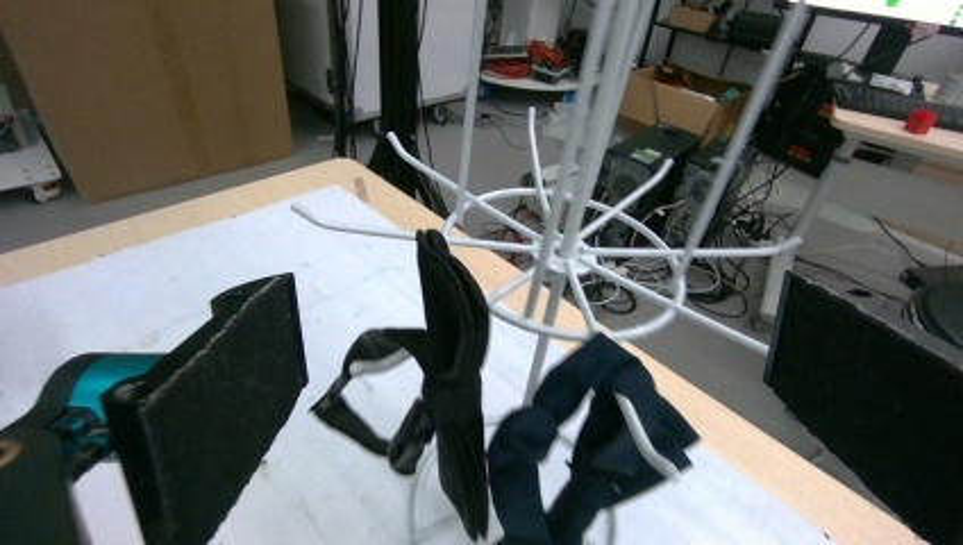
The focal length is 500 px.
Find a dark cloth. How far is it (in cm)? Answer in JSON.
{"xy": [603, 366], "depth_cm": 14.4}
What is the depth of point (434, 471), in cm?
33.5
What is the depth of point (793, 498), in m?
0.368
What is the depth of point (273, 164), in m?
2.081
